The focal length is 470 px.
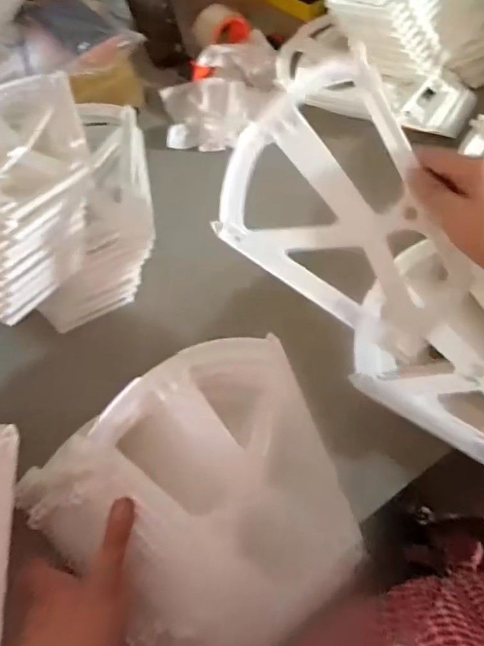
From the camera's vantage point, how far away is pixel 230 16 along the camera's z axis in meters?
0.717

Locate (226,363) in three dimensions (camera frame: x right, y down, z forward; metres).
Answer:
(-0.012, 0.037, 0.526)

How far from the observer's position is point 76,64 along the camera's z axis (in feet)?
2.043

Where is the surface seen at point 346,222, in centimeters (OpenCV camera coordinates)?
(9.2, -8.7, 39.5)

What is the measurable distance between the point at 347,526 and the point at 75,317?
1.323ft

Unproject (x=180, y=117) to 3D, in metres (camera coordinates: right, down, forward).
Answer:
(-0.102, -0.333, 0.734)

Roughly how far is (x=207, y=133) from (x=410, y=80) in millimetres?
318

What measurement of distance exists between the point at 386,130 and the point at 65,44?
1.682 ft

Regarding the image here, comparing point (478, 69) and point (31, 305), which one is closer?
point (31, 305)

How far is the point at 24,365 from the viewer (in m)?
0.734

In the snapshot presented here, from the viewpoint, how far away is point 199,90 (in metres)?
0.706

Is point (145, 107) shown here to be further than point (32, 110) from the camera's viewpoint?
Yes

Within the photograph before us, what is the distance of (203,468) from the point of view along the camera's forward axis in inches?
19.89

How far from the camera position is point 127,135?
0.637 metres

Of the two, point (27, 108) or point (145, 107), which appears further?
point (145, 107)

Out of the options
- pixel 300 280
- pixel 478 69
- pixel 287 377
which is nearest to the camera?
pixel 300 280

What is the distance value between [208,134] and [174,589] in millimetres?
554

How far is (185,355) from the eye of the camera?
0.541 m

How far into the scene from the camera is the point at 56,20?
0.645 metres

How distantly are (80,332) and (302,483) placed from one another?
40.0 centimetres

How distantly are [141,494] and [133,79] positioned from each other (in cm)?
59.5

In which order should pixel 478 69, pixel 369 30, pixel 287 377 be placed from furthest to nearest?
1. pixel 478 69
2. pixel 369 30
3. pixel 287 377

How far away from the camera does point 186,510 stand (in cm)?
50.4
